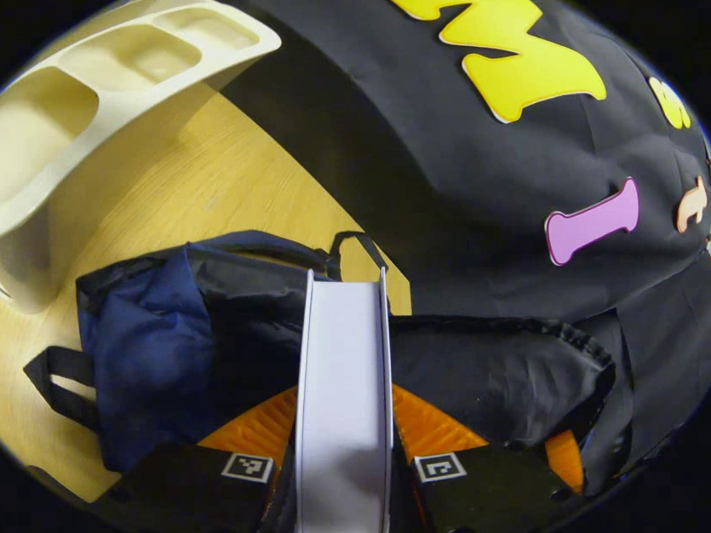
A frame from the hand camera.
the book @ 345,410 depth ... 9cm
the book @ 345,410 ↔ pixel 178,118 distance ... 40cm
closest to lens, pixel 344,150 or pixel 342,305 ... Pixel 342,305
pixel 364,164 z-depth ... 40cm
nearer the camera, pixel 428,113 or pixel 178,118 ... Pixel 178,118
Euclidean distance pixel 494,121 to pixel 383,213 ... 28cm
